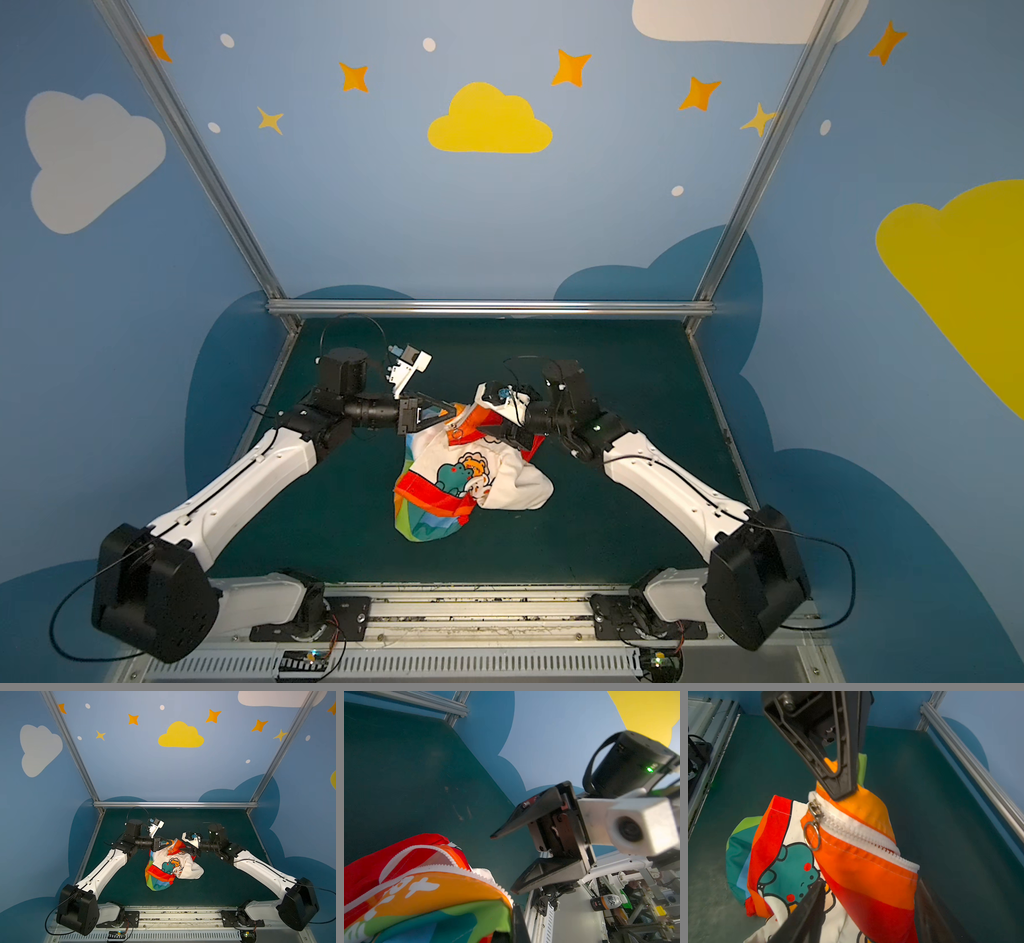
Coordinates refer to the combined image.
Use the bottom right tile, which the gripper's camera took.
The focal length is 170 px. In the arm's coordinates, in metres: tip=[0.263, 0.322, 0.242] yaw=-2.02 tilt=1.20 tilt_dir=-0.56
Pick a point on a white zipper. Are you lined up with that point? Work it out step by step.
White zipper: pixel (855, 834)
Going straight down, the gripper lands at: (833, 921)
Offset right in the image ~ -0.010 m, after correcting for the viewing angle (in raw pixels, the point is right of the landing spot)
Offset up in the image ~ 0.023 m
Image right, in the arm's axes = (cos(yaw), sin(yaw)) = (cos(-2.02), sin(-2.02)) = (-0.434, -0.901)
Image up, in the arm's axes = (-sin(yaw), cos(yaw)) = (0.901, -0.434)
Move = offset right * image right + offset up * image up = -0.010 * (-0.434, -0.901) + 0.023 * (0.901, -0.434) = (0.025, -0.001) m
Goal = tip + move = (0.263, 0.322) + (0.025, -0.001) = (0.288, 0.321) m
Length of the move = sqrt(0.025**2 + (-0.001)**2) = 0.025 m
Lined up (within 0.02 m)? 0.025 >= 0.02, so no
